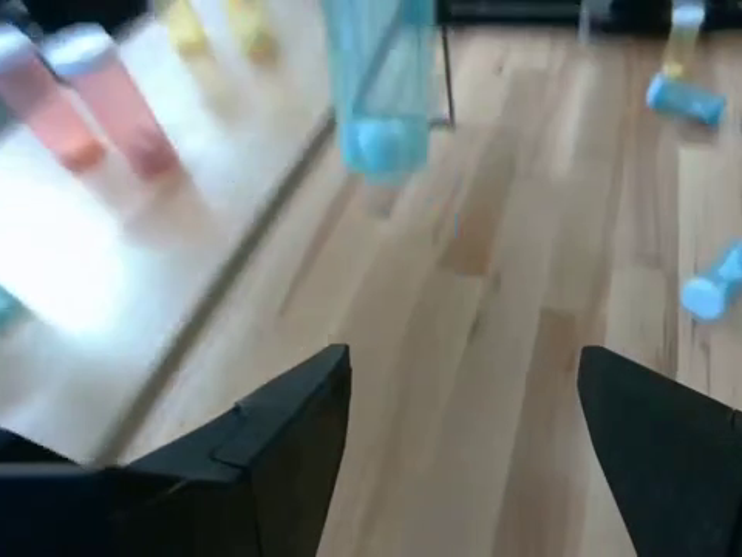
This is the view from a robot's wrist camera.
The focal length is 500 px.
If a box is put right beside the pink bottle located at [78, 48] on its left-hand side in the picture, is it horizontally closer to the pale blue bottle located at [710, 293] than the pink bottle located at [78, 48] is?
(A) no
(B) yes

(A)

If the arm drove the camera straight at either of the pink bottle located at [78, 48] or the pale blue bottle located at [710, 293] at the same speed, which would leave more time to stop before impact?
(A) the pale blue bottle
(B) the pink bottle

(A)

Would shifting the gripper to the left, as the camera sees it, shrink its sideways misalignment with the pink bottle located at [78, 48]?
(A) no
(B) yes

(B)

If this photo were placed immediately to the right of another photo, would the pale blue bottle located at [710, 293] be closer to the join than to this photo's outer edge?
(A) no
(B) yes

(A)

